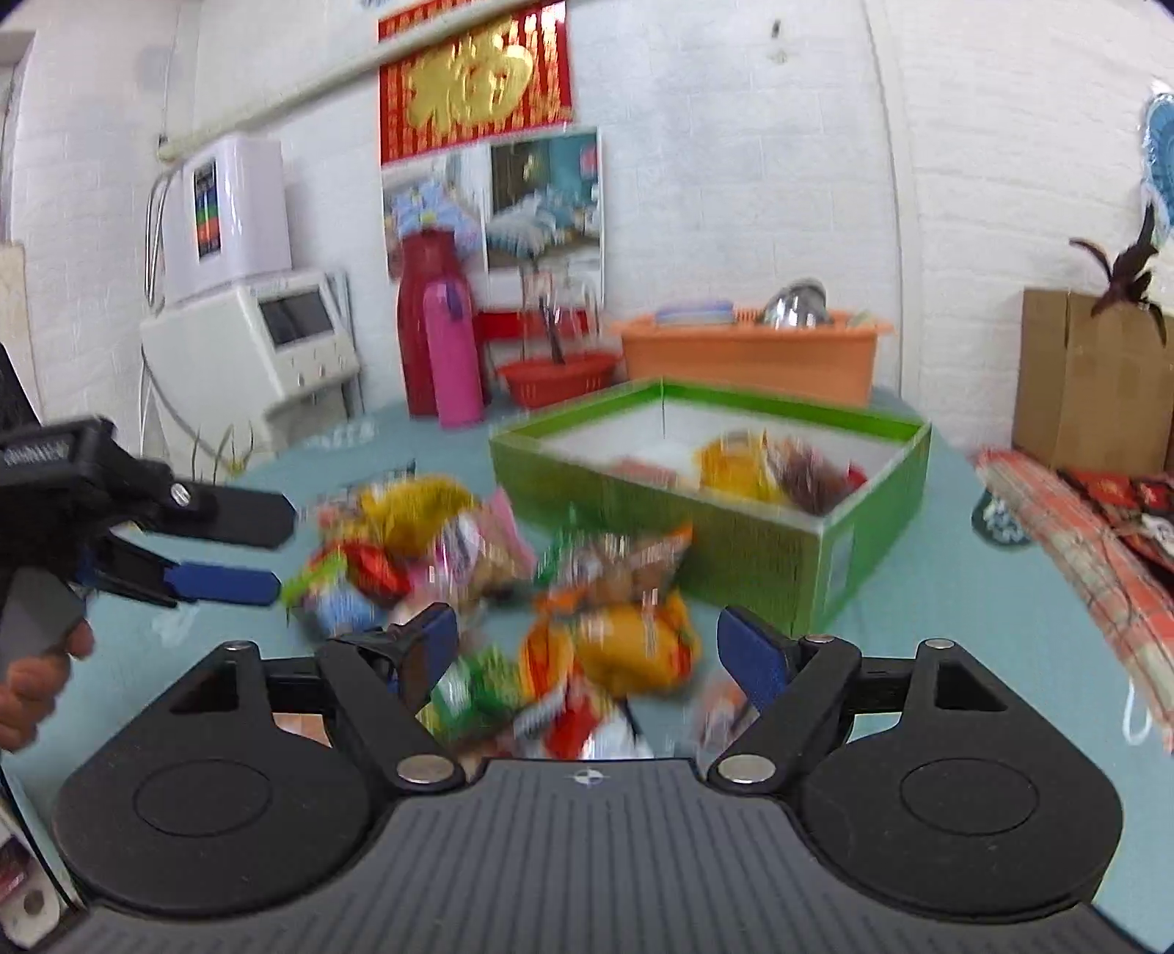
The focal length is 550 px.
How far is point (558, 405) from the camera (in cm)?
72.3
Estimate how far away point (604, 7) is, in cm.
61.7
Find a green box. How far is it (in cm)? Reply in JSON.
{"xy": [789, 564], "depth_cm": 24.2}
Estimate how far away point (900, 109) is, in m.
0.558
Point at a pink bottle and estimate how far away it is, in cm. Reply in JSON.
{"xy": [454, 359], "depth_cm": 68.5}
